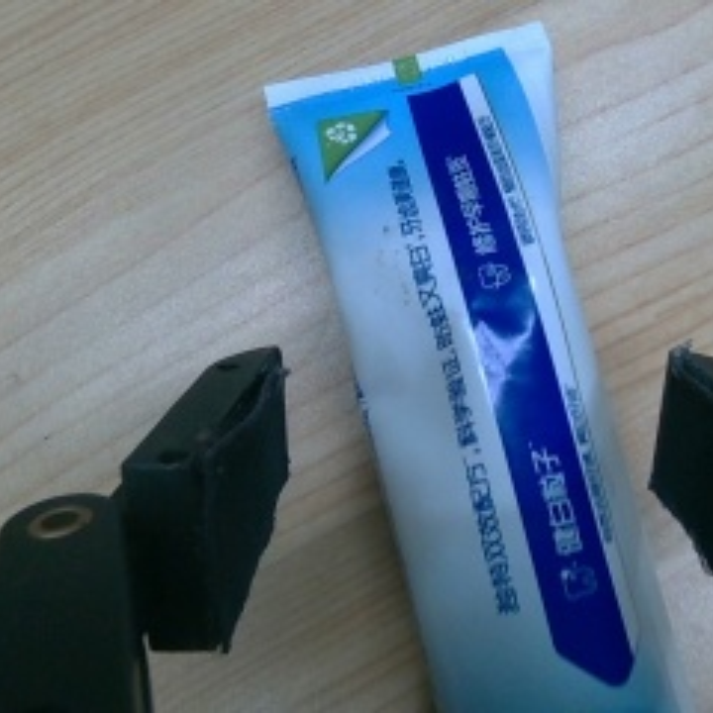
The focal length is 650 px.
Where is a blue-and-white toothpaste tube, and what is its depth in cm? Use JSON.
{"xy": [417, 135], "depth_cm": 12.3}
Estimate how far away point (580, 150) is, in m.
0.14
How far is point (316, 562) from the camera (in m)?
0.12
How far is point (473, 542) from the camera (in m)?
0.10
